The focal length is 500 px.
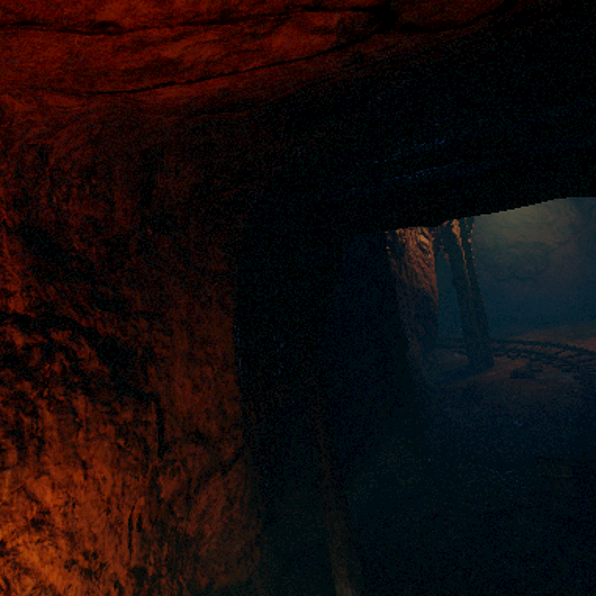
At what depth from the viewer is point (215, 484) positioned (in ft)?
15.8

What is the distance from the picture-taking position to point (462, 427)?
9.00 metres

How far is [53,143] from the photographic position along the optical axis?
260 centimetres

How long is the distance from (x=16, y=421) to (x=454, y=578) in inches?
182

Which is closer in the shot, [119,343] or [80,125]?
[80,125]

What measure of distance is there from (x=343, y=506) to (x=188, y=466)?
1935mm

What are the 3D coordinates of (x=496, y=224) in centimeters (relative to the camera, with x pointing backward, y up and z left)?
(-1617, 240, -615)

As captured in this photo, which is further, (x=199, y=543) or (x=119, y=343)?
(x=199, y=543)

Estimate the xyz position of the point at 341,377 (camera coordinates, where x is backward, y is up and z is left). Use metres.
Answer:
(-6.36, -0.94, -0.50)

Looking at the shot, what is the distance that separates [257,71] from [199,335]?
2.74 m

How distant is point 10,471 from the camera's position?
2.85 m

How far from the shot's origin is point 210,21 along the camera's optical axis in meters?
1.50

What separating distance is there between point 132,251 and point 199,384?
4.49 feet

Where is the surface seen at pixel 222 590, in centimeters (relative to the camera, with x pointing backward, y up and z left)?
(-515, -280, 76)

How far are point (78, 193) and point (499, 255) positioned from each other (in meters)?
15.4

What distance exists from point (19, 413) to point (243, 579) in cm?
339

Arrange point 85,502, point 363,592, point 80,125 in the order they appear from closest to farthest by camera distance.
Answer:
point 80,125 < point 85,502 < point 363,592

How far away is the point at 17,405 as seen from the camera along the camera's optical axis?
9.23ft

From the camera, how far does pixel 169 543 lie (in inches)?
172

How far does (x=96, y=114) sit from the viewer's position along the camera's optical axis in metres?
2.50

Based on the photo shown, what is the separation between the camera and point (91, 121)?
2.60 m

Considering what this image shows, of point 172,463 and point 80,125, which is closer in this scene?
point 80,125

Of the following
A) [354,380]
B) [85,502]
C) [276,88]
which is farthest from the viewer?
[354,380]
